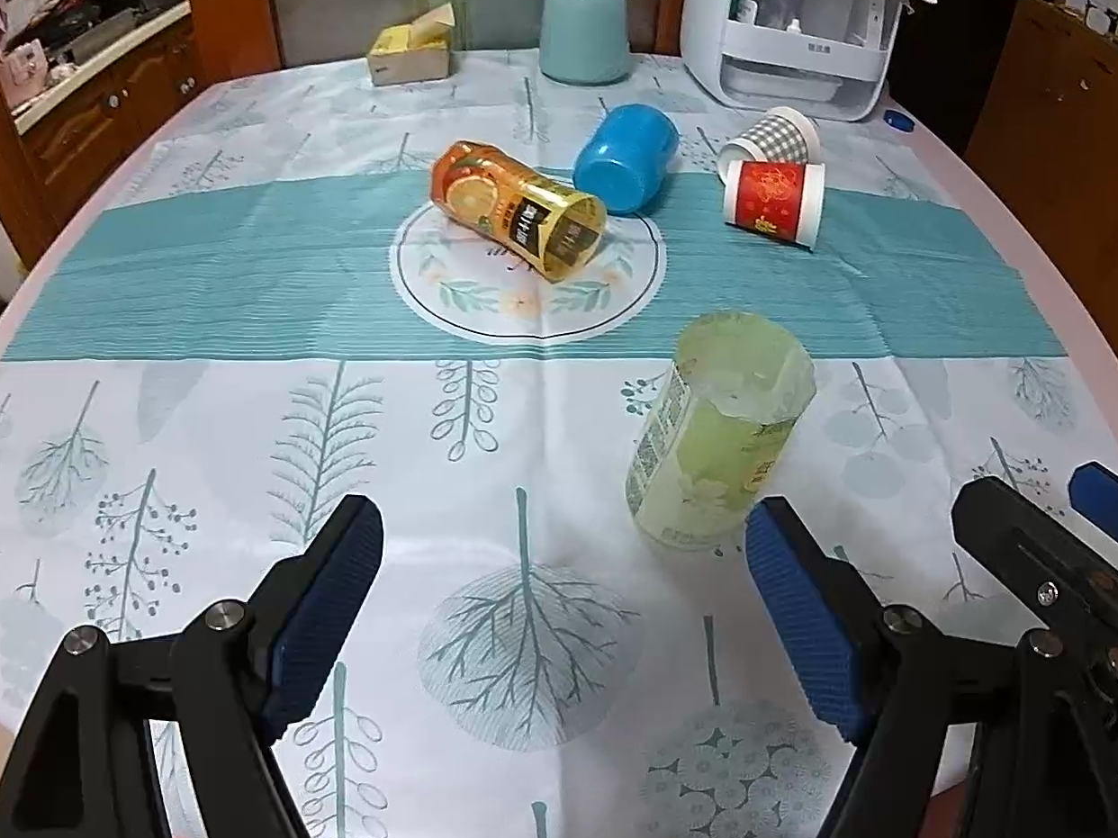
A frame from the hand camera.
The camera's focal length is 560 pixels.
**Question:** If the red paper cup seen at column 772, row 201 were pushed to the yellow tissue box seen at column 410, row 54, would it move closer to the viewer or farther from the viewer?
**Answer:** Farther

**Question:** one word, left or right: which side of the pale green translucent cup seen at column 714, row 432 is the yellow tissue box seen at column 410, row 54 on in the picture?
**Answer:** Left

**Question:** which direction in depth does the red paper cup seen at column 772, row 201 travel to get to the light blue canister: farther from the camera or closer to it?
**Answer:** Farther

**Question:** Quick one: in the image, is the red paper cup seen at column 772, row 201 right of the orange cup seen at column 517, row 208 or left of it?
**Answer:** Right

**Question:** Along the camera's axes, how far is it from the yellow tissue box seen at column 410, row 54 to the blue cup seen at column 626, row 169 in each of left/right, up/down and forward/back?
**Answer:** 23.4 cm to the right, 23.7 cm down and 20.3 cm back

**Question:** which way must the checked paper cup seen at column 768, row 132 travel sideways to end up centred in the photo?
**Answer:** Left

**Question:** The light blue canister: which way does the checked paper cup seen at column 768, row 132 have to move to get there, right or left?
**Answer:** Left

